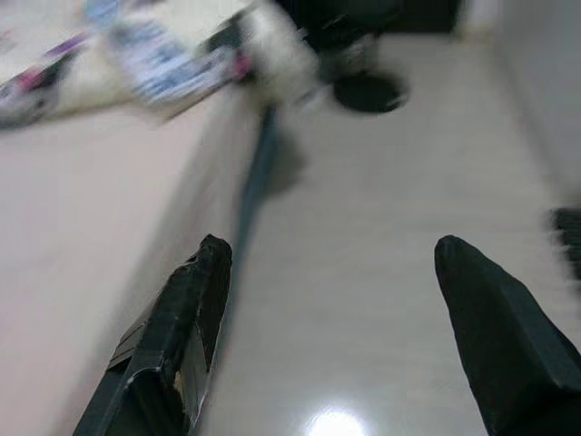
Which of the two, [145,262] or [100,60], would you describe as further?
[100,60]

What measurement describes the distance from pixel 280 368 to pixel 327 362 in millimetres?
108

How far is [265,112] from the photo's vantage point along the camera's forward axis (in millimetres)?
1015

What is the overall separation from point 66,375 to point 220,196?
40.5 centimetres

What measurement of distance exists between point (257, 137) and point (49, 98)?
0.44m

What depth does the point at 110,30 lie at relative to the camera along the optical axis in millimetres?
739

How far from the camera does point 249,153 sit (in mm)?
879

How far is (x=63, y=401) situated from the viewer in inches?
16.01

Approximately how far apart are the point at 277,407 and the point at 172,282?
0.81 meters

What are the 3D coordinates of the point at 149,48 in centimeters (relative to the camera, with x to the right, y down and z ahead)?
(-29.2, -34.9, 75.6)

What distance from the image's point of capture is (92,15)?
97.1 cm

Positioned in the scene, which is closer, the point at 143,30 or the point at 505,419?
the point at 505,419

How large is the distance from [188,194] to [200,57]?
0.34 m

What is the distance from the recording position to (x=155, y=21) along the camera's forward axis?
80.4cm

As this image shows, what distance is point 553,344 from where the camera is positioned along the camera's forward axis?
0.07 meters

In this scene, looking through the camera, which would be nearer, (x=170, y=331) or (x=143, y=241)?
(x=170, y=331)

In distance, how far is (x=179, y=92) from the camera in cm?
73.6

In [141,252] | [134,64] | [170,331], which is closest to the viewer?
[170,331]

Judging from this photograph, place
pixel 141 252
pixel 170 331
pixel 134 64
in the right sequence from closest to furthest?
pixel 170 331
pixel 141 252
pixel 134 64

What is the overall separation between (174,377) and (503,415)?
0.06m

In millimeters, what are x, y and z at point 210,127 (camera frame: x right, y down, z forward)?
(-160, -178, 726)

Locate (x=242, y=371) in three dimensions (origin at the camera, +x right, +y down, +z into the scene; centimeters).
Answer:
(-11.0, 34.7, 83.7)

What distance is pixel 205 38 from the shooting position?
78.2 cm
